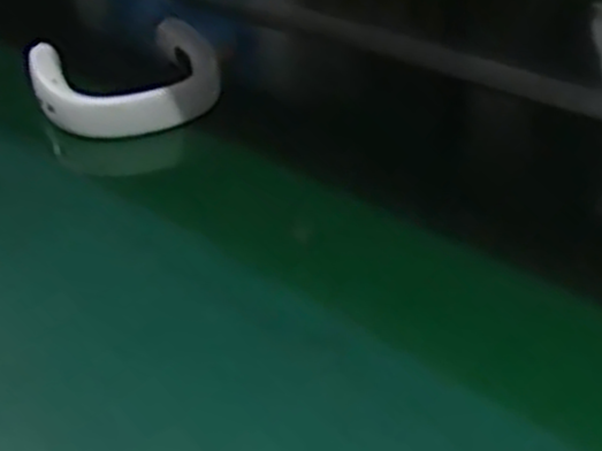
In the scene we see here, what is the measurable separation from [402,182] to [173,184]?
2.482ft

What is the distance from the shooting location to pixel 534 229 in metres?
1.84

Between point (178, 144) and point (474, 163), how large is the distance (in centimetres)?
86.9

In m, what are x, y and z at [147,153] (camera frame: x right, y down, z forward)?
(-0.158, -0.074, 0.944)

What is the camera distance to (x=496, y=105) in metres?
1.59

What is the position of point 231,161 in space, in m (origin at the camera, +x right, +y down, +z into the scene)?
(-0.073, -0.068, 0.966)

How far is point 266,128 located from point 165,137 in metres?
0.61

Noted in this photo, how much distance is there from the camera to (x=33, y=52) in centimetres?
98.1

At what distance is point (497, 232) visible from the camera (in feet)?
5.98

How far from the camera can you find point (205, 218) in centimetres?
97.8

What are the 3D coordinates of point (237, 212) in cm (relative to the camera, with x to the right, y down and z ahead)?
(-6.7, -1.4, 96.5)

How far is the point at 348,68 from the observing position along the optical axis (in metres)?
1.50

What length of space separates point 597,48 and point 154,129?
4.141 ft

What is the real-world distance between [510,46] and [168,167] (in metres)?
0.94

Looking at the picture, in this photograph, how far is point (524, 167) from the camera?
1749 millimetres

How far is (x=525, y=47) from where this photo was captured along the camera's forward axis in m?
1.74

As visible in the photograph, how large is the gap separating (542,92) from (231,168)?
19.09 inches

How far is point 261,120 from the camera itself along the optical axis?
1.54 metres
